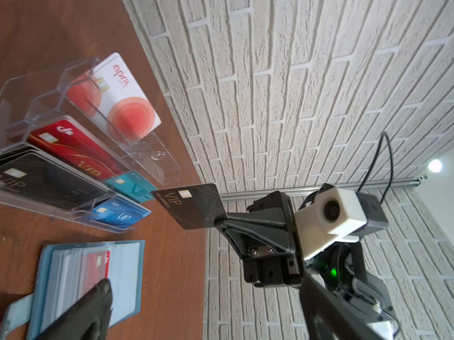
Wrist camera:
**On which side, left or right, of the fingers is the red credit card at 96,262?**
My answer: left.

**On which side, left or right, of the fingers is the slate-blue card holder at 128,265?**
My answer: left.

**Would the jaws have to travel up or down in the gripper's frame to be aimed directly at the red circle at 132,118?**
Shift up.

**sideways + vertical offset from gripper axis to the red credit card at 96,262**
Shift 13.0 centimetres left and 10.0 centimetres down.

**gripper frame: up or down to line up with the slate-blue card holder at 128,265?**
Shift down.

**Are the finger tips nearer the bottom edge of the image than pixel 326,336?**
No.

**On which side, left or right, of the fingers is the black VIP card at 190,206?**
My answer: left.

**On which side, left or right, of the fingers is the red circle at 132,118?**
My answer: left.

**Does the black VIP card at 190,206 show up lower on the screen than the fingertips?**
No.

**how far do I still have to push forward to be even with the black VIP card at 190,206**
8.5 centimetres in the pointing direction.

